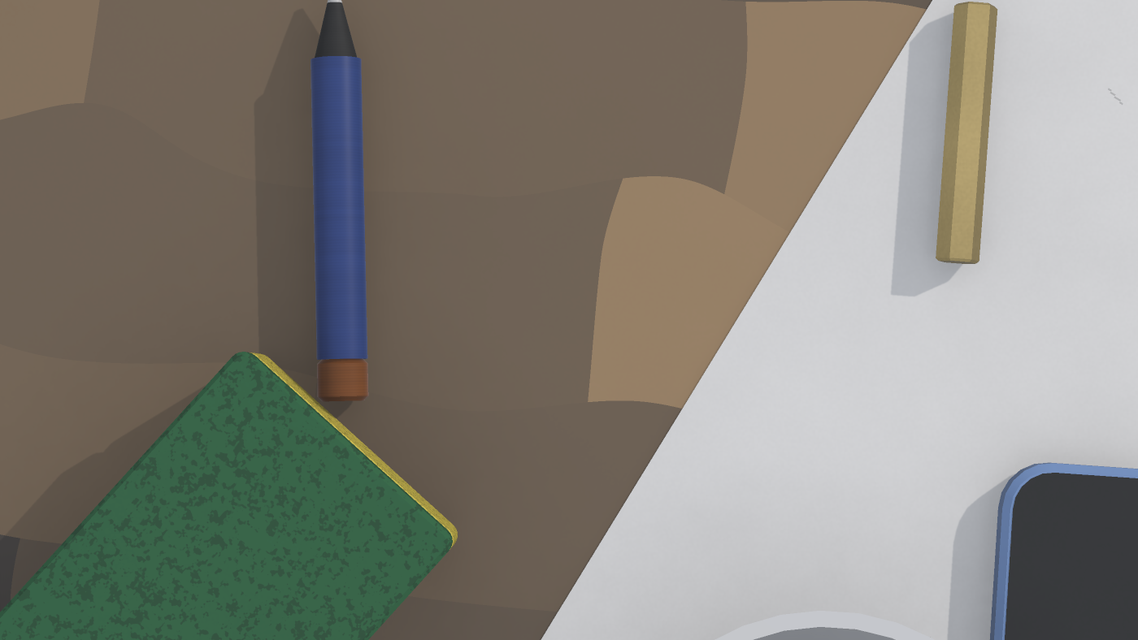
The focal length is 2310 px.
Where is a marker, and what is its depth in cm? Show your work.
Location: (339, 212)
Endpoints: (314, 201), (363, 200)
Span in the image = √((363 − 314)² + (201 − 200)²) = 49 px
Physical span ≈ 1.1 cm
Depth = focal length × physical span ÷ span in the image = 2310 × 1.1 ÷ 49 = 51.9 cm
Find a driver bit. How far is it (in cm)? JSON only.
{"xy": [966, 132], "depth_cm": 50.7}
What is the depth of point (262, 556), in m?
0.486
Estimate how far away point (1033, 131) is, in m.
0.516
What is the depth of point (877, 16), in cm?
51.7
